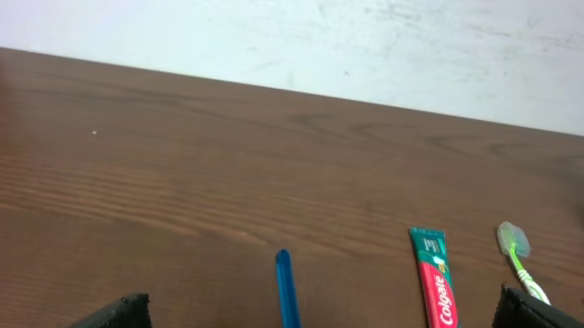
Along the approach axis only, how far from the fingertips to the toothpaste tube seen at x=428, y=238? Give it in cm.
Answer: 21.2cm
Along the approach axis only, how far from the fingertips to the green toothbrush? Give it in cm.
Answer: 22.2cm
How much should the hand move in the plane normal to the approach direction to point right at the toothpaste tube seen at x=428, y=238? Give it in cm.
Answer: right: 10.6cm / down: 12.5cm
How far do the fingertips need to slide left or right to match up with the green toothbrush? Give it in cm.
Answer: right: 19.3cm
